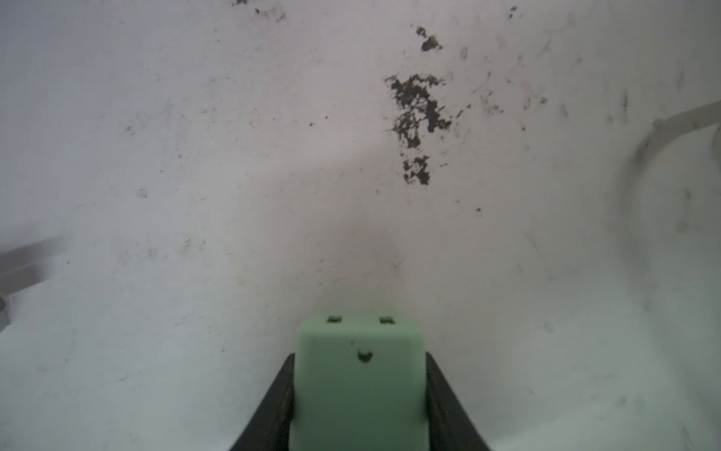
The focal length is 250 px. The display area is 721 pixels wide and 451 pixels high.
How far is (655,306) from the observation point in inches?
3.91

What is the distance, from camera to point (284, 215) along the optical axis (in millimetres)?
106

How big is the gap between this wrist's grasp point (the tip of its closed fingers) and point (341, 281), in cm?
3.0

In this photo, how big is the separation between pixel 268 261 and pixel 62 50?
0.436 ft

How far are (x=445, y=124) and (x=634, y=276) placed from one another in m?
0.094

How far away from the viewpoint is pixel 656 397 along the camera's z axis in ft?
0.314

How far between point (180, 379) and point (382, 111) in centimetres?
13.1

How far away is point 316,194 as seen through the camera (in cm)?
10.7

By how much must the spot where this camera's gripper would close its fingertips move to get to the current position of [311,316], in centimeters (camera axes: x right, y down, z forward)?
(-1.8, -1.6, 0.4)

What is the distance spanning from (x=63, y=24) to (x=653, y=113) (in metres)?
0.267

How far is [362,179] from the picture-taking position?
0.351 ft

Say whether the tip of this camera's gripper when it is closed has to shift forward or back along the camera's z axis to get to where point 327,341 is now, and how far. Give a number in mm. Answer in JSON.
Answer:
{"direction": "back", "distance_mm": 18}

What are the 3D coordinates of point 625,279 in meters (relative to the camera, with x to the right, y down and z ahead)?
(0.106, 0.022, 0.101)

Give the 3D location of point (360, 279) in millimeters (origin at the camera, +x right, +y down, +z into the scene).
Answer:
(1, 22, 102)

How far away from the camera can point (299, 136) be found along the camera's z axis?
0.109 metres

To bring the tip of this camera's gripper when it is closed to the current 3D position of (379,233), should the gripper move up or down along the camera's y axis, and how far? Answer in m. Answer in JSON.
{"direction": "up", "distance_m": 0.046}

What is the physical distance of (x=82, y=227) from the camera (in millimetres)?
106

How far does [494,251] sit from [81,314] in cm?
16.9

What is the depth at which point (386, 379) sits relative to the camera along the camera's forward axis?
75mm

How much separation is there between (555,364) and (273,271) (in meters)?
0.116

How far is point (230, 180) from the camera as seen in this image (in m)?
0.108

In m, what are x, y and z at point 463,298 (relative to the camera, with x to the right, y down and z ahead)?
(0.042, 0.029, 0.101)
